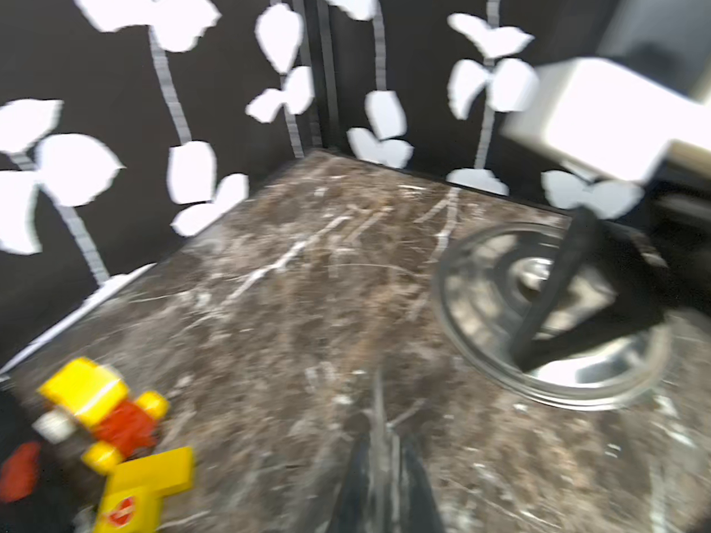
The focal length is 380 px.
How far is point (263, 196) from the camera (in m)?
0.643
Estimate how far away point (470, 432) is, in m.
0.340
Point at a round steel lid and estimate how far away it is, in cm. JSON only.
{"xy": [492, 274], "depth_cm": 47.7}
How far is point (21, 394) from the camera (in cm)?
37.8
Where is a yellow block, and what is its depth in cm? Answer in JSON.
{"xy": [88, 390], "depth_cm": 30.8}
